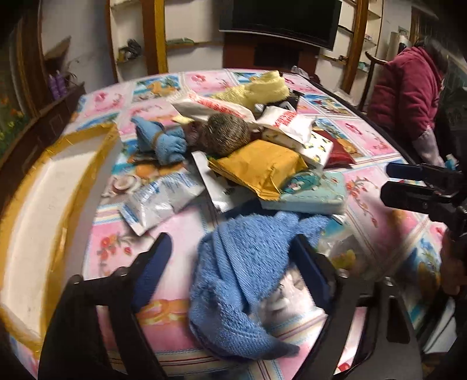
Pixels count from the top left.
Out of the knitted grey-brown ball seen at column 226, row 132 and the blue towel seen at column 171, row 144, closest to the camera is the knitted grey-brown ball.
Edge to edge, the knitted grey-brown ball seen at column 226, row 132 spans 4.2cm.
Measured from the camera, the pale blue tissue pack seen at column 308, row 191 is 12.5cm away.
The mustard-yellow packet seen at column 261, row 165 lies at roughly 13.6cm from the camera.
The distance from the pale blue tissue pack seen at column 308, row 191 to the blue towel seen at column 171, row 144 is 14.7cm.
